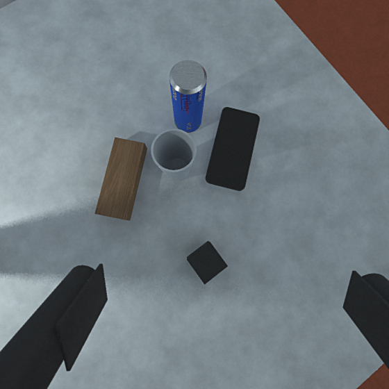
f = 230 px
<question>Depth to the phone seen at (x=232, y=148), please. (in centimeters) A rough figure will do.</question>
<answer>43 cm</answer>
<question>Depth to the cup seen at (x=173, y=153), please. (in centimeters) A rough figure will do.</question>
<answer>41 cm</answer>
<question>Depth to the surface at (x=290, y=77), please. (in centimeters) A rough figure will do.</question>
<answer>47 cm</answer>
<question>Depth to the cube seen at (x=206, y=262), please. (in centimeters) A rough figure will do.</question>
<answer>36 cm</answer>
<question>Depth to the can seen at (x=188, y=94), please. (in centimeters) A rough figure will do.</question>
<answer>32 cm</answer>
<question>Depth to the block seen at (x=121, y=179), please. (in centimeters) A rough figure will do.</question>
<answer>40 cm</answer>
